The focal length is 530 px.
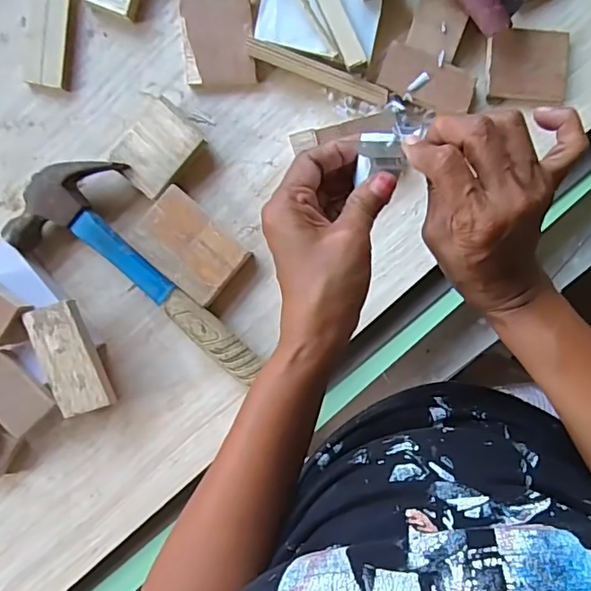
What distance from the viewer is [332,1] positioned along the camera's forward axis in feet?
1.386

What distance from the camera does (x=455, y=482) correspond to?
0.259 m

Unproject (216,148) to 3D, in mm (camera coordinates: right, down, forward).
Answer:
(-61, -119, 469)

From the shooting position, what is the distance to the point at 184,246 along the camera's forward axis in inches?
17.84

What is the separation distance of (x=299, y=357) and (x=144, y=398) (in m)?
0.244

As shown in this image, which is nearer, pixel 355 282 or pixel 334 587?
pixel 334 587

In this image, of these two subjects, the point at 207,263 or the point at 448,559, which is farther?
the point at 207,263

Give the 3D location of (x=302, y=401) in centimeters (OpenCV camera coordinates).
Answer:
(0.6, 6.0, 29.1)

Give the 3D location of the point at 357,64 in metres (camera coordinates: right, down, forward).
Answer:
(0.053, -0.176, 0.425)

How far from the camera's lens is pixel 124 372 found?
48.2cm

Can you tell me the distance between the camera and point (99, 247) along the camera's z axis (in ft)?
1.506

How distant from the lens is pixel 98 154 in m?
0.479

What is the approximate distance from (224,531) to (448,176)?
0.225 meters

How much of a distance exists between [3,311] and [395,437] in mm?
329

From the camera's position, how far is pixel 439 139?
283 mm

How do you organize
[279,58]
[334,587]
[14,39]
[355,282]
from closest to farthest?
[334,587], [355,282], [279,58], [14,39]

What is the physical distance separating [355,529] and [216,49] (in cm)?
38.2

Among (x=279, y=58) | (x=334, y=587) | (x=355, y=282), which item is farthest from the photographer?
(x=279, y=58)

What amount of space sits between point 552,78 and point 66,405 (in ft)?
1.556

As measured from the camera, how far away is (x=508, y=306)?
0.991ft

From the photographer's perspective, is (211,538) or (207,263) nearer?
(211,538)

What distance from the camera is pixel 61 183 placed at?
1.483 ft

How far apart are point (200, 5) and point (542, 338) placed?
372mm
